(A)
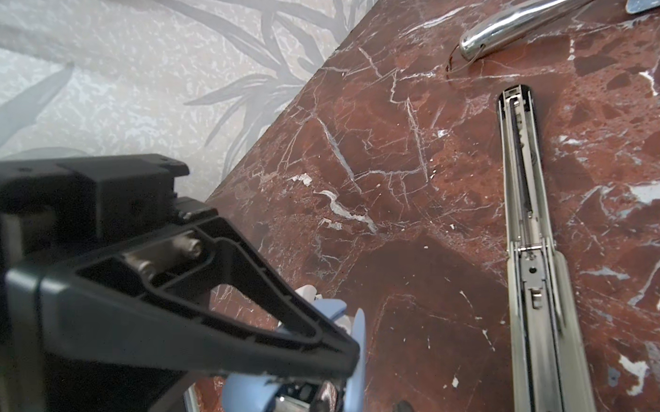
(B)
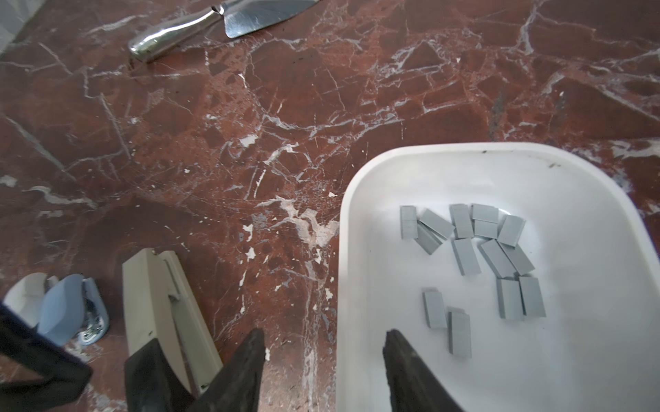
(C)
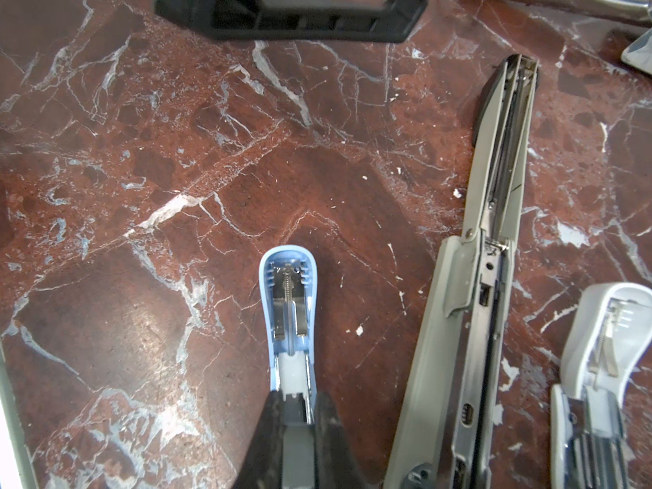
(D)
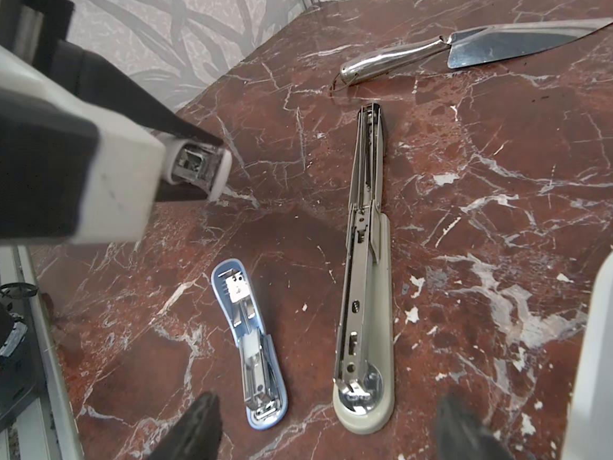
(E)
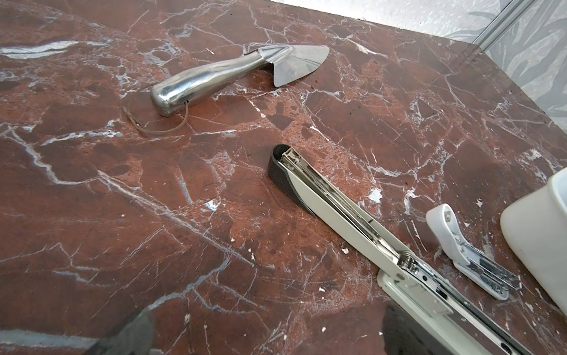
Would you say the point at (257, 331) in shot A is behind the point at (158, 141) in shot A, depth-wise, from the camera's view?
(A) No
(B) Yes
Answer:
A
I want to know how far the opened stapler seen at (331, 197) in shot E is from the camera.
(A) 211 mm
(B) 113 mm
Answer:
A
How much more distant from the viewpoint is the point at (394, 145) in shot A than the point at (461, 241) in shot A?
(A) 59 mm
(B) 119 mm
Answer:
B
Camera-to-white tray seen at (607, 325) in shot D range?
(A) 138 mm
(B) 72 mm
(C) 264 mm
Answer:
A
